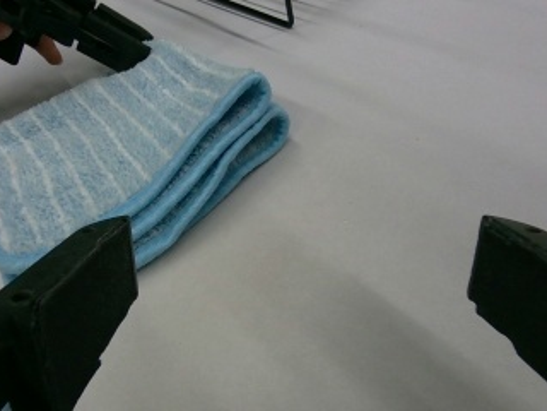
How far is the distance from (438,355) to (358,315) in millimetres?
30

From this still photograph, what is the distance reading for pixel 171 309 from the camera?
6.18 inches

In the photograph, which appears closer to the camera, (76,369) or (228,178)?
(76,369)

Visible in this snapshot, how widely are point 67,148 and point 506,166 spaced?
0.730 feet

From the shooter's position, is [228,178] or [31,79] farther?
[31,79]

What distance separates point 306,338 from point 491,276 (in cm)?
7.5

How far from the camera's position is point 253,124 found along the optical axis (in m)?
0.177

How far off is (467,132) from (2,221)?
0.230 metres

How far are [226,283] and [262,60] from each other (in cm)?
16.3

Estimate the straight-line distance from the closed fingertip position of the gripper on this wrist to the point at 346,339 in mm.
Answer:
54

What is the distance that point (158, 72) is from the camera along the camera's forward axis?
0.223 m

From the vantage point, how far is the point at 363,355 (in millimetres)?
134

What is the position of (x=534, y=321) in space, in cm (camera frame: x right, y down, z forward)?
(5.2, 2.3, 7.5)

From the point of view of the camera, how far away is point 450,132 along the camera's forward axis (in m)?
0.187

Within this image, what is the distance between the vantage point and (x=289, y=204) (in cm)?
17.9

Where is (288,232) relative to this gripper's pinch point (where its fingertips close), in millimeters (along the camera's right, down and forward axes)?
(0, 6, 57)

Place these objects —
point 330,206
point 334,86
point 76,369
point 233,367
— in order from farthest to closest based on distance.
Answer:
point 334,86, point 330,206, point 233,367, point 76,369

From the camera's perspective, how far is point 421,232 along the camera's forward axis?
158mm

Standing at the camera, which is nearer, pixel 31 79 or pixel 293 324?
pixel 293 324

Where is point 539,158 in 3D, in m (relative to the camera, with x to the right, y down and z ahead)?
(0.121, -0.021, 0.169)

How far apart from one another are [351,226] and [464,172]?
0.194 feet

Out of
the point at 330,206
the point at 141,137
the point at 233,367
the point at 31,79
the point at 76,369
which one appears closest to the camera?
the point at 76,369

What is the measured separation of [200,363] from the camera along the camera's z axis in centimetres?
14.1

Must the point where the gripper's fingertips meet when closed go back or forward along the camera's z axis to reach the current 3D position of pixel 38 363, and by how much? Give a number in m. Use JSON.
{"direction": "back", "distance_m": 0.054}

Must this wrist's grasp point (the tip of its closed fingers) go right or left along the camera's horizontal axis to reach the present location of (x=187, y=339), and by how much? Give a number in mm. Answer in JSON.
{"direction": "left", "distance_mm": 42}

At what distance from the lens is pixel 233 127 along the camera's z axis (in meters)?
0.177

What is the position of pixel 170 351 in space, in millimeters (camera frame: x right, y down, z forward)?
(-41, 58, 146)
